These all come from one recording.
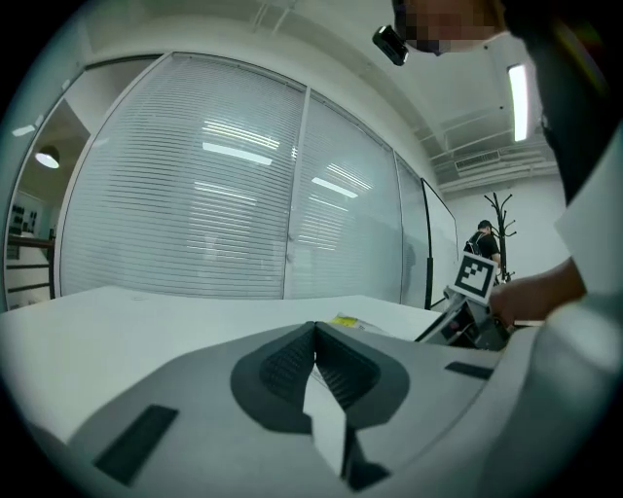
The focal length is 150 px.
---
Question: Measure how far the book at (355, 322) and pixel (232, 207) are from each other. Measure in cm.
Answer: 58.5 cm

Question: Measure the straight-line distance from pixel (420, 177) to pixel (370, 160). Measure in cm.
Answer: 112.4 cm

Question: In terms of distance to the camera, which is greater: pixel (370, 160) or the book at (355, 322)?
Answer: pixel (370, 160)

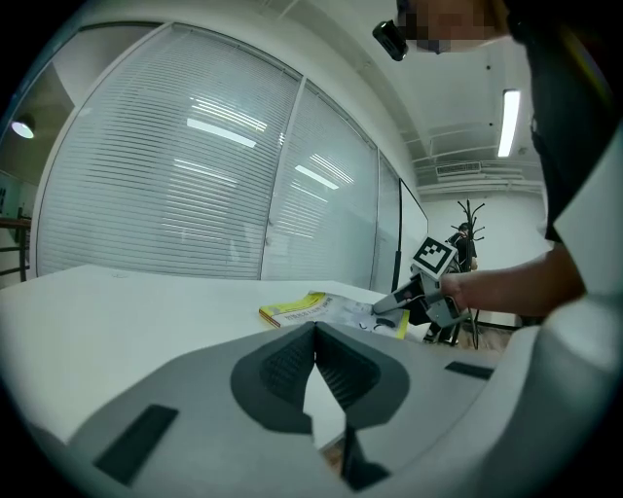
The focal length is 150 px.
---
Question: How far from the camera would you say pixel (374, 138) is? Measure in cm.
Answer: 134.0 cm

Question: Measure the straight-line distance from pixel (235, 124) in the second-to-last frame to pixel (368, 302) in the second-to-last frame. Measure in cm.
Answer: 108.7 cm

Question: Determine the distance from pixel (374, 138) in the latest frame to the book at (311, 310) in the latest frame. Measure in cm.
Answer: 184.7 cm

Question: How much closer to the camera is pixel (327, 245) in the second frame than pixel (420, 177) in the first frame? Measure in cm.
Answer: 65.1 cm

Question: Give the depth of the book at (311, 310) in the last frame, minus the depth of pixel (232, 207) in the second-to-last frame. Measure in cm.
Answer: -21.1 cm

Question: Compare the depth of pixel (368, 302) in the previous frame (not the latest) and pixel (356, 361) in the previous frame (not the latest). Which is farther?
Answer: pixel (368, 302) in the previous frame (not the latest)

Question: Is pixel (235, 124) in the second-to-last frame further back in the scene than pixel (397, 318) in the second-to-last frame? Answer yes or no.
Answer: yes

